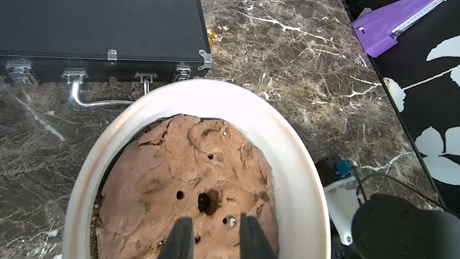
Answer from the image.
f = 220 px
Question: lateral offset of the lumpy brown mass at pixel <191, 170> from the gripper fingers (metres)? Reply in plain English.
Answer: The lateral move that lines the hand up with the lumpy brown mass at pixel <191, 170> is 0.023m left.

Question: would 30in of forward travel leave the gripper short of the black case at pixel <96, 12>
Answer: No.

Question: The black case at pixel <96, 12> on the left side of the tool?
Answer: Yes.

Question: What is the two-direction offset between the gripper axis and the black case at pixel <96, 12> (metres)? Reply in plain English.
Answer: In the end effector's frame, pointing the fingers straight at the black case at pixel <96, 12> calls for a shift of 0.170m left and 0.047m up.

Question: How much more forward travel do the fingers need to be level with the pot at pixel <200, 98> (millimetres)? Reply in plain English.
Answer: Moving straight along its axis, the tool tip reaches the level of the pot at pixel <200, 98> after 138mm.

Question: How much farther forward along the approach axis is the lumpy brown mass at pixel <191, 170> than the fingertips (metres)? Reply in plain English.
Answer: The gripper's remaining advance to be level with the lumpy brown mass at pixel <191, 170> is 0.103m.

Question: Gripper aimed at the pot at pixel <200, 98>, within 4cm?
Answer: Yes.

